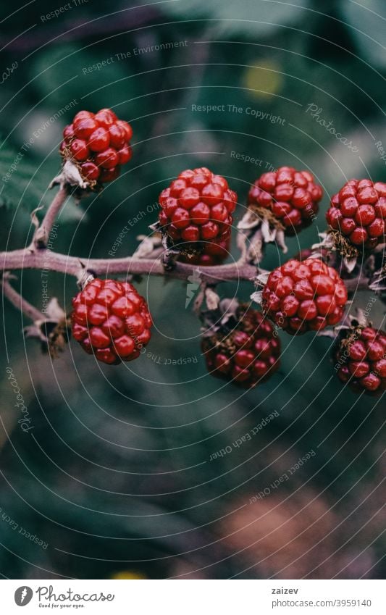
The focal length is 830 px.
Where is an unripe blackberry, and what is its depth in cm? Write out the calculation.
Location: (111, 320)
Endpoints: (89, 282), (132, 358)
Apparent size = sqrt((132 - 89)^2 + (358 - 282)^2) = 87 px
True size: about 1.4 cm
Depth = focal length * true size / apparent size = 830 * 1.4 / 87 = 13.4 cm
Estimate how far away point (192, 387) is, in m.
0.171
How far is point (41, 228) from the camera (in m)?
0.141
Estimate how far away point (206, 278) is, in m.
0.145
